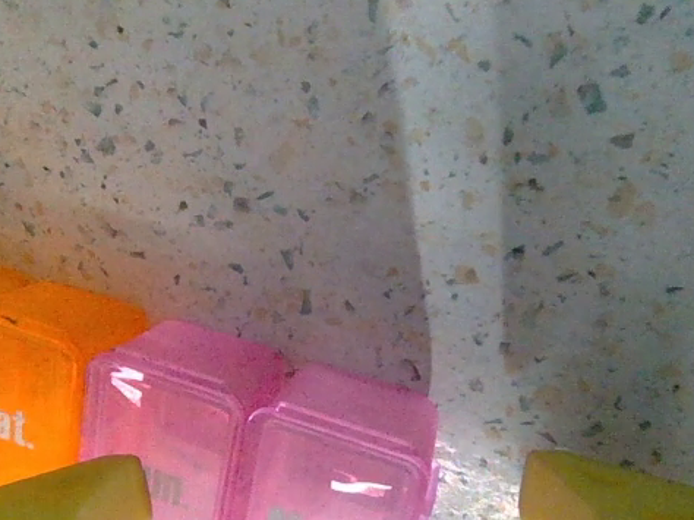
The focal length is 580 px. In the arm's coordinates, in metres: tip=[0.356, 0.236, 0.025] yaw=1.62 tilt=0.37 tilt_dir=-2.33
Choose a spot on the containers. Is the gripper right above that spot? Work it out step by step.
Containers: pixel (248, 460)
Going straight down, the gripper lands at: (331, 481)
Offset right in the picture ≈ -0.011 m
Offset up in the picture ≈ 0.008 m
Picture right, in the arm's axes = (cos(yaw), sin(yaw)) = (cos(1.62), sin(1.62)) = (-0.049, 0.999)
Picture up, in the arm's axes = (-sin(yaw), cos(yaw)) = (-0.999, -0.049)
Move = offset right × picture right + offset up × picture up = -0.011 × (-0.049, 0.999) + 0.008 × (-0.999, -0.049) = (-0.007, -0.011) m
Goal = tip + move = (0.356, 0.236) + (-0.007, -0.011) = (0.349, 0.225) m
Distance to move = √((-0.007)² + (-0.011)²) = 0.013 m
Lined up (within 0.02 m)? 0.013 < 0.02, so yes
